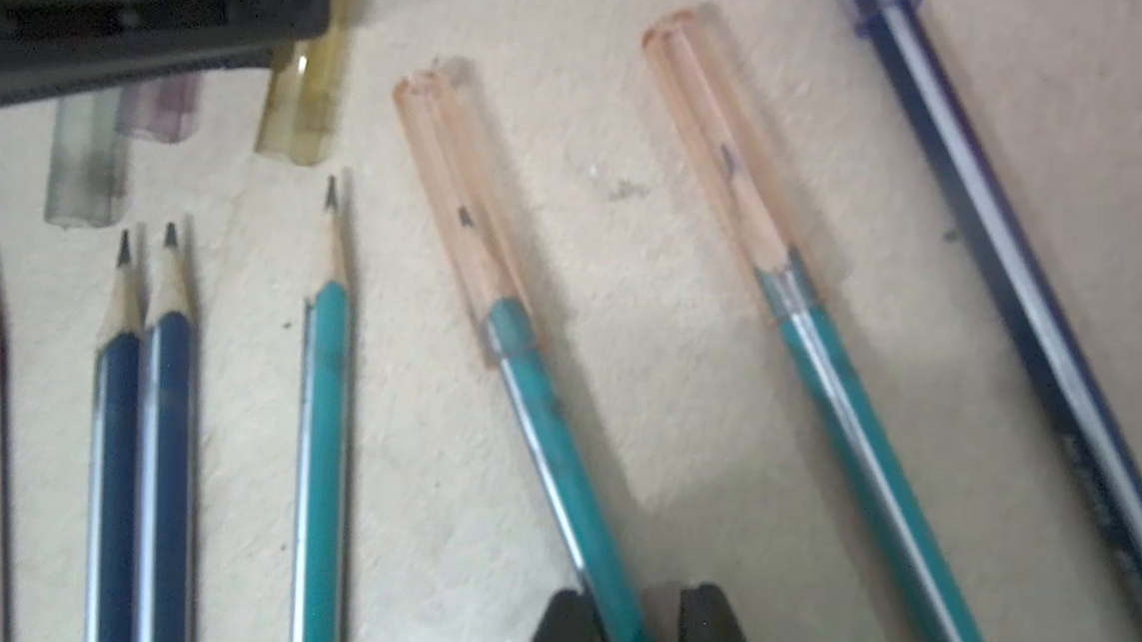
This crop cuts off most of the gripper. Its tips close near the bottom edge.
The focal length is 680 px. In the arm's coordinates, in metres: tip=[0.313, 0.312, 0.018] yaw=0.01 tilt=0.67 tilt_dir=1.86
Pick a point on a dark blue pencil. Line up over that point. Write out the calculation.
Dark blue pencil: pixel (164, 641)
Where the gripper would land: (644, 633)
Offset right in the picture ≈ -0.083 m
Offset up in the picture ≈ -0.007 m
Picture right, in the arm's axes = (cos(yaw), sin(yaw)) = (cos(0.01), sin(0.01)) = (1.000, 0.010)
Picture up, in the arm's axes = (-sin(yaw), cos(yaw)) = (-0.010, 1.000)
Move = offset right · picture right + offset up · picture up = -0.083 · (1.000, 0.010) + (-0.007) · (-0.010, 1.000) = (-0.083, -0.008) m
Goal = tip + move = (0.313, 0.312) + (-0.083, -0.008) = (0.230, 0.304) m
Distance to move = √((-0.083)² + (-0.008)²) = 0.083 m
Lined up already (within 0.02 m)? 0.083 ≥ 0.02, so no
